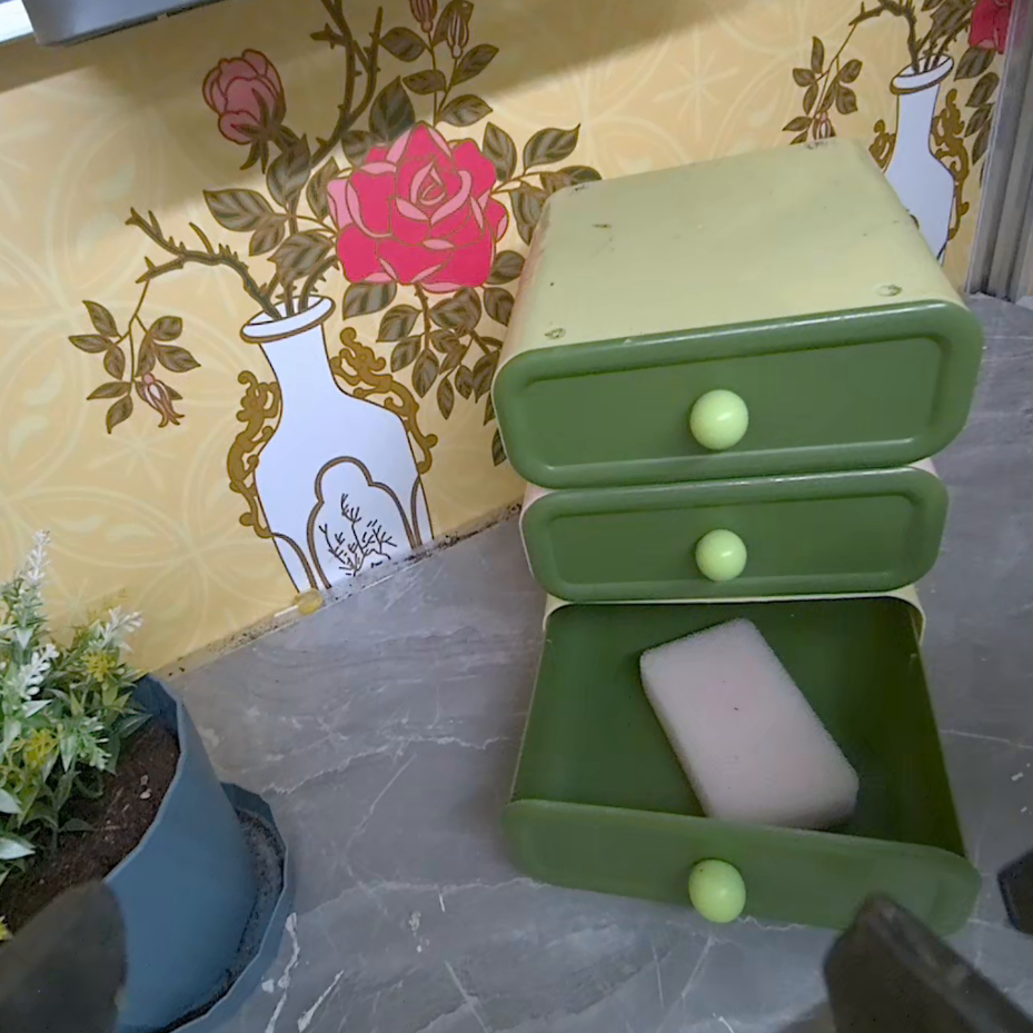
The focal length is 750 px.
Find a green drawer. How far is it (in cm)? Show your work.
Location: (831, 534)
Opposite edges: (528, 553), (942, 526)
Size in pixels = sqrt((942 - 528)**2 + (553 - 526)**2) = 415 px
True size ~ 19.0 cm
Distance from the camera = focal length * true size / size in pixels = 750 * 19.0 / 415 = 34.3 cm
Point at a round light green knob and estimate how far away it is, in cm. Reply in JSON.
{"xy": [719, 408], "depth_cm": 31.7}
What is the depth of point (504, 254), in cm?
55.4
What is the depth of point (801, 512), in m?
0.342
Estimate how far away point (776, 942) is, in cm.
34.1
